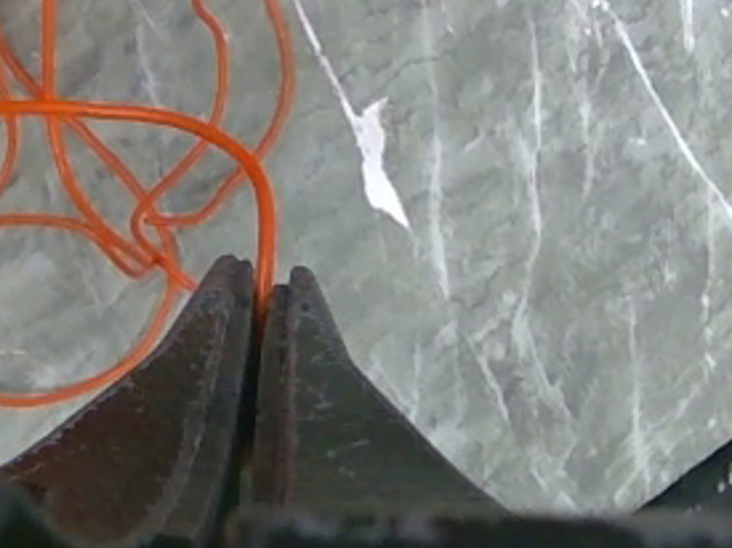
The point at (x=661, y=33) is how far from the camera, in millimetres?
311 millimetres
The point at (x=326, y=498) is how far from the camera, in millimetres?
78 millimetres
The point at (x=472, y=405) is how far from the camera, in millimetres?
302 millimetres
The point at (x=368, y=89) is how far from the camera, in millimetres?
281 millimetres
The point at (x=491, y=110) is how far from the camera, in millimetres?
294 millimetres
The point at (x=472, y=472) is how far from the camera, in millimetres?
304 millimetres
